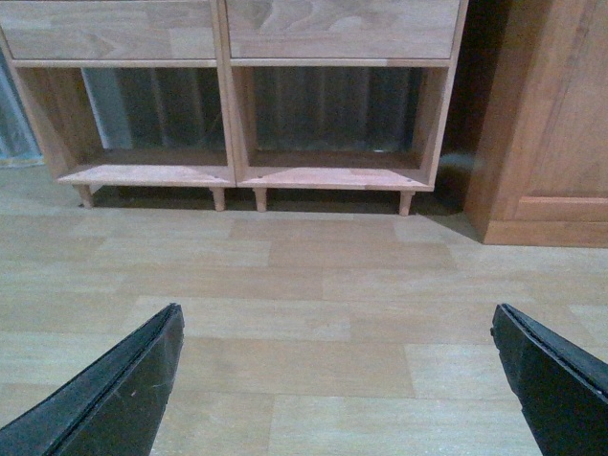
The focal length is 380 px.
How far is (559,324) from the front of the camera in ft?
2.654

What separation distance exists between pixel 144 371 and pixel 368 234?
41.24 inches

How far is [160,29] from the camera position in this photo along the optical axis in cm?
93.1

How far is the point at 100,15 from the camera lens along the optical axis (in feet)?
3.017

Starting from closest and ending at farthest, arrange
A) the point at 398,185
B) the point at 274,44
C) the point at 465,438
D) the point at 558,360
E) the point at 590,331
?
the point at 558,360, the point at 465,438, the point at 590,331, the point at 274,44, the point at 398,185

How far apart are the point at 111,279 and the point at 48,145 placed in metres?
0.513

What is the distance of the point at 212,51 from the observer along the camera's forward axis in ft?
3.132

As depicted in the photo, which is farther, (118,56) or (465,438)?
(118,56)

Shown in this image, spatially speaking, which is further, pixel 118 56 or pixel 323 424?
pixel 118 56

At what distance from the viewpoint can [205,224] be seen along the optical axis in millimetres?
1145

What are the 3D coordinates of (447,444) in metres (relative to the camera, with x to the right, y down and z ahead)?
(0.227, 0.342, 0.593)

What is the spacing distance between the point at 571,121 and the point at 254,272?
2.728 ft

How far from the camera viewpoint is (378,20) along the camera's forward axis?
891 mm

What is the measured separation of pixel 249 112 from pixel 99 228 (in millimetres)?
569

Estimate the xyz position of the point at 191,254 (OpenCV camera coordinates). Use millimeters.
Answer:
(-301, 71, 1023)

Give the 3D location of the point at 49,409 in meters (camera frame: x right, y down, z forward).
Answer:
(-0.044, 0.031, 0.065)

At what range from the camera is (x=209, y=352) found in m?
0.752

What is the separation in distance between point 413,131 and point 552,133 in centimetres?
48.6

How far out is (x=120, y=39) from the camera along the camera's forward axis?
37.30 inches

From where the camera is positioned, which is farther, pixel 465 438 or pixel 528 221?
pixel 528 221

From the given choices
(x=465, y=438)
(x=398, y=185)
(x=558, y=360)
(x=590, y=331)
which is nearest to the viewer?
(x=558, y=360)

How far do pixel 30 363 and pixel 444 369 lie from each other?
2.599ft

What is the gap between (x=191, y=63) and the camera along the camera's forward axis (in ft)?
3.192
